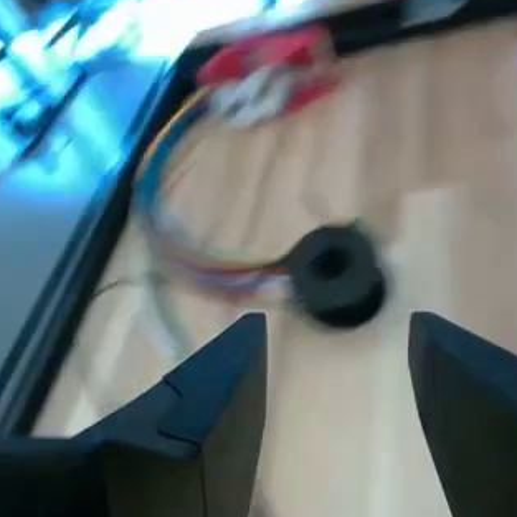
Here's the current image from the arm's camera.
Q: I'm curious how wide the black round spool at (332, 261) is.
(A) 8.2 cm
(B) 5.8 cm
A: (B)
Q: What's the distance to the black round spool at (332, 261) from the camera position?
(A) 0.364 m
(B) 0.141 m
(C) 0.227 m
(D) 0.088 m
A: (A)
